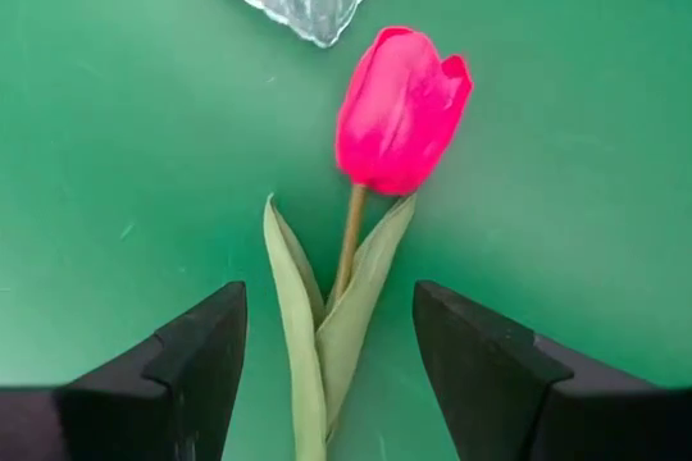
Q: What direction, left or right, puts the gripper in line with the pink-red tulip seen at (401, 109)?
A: right
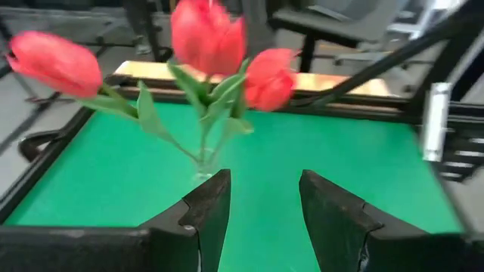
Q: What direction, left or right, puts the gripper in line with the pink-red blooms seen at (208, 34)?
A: left
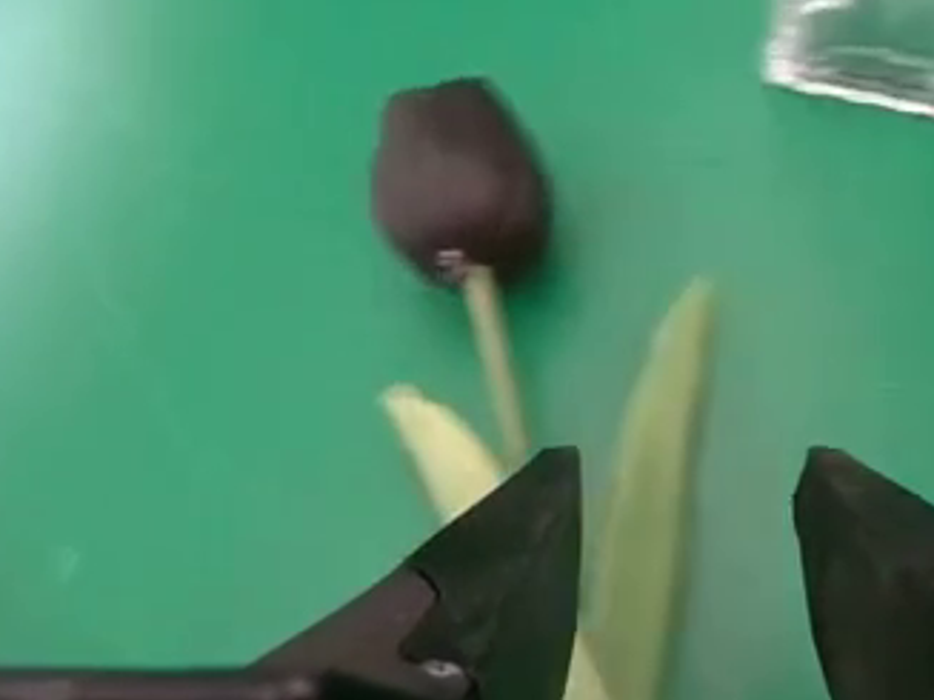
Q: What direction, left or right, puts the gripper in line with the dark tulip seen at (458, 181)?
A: left
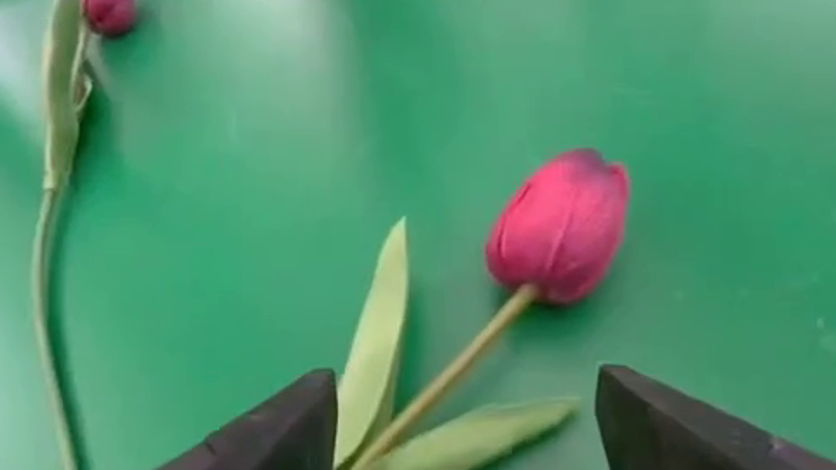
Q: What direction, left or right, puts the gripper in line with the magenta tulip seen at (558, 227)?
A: right
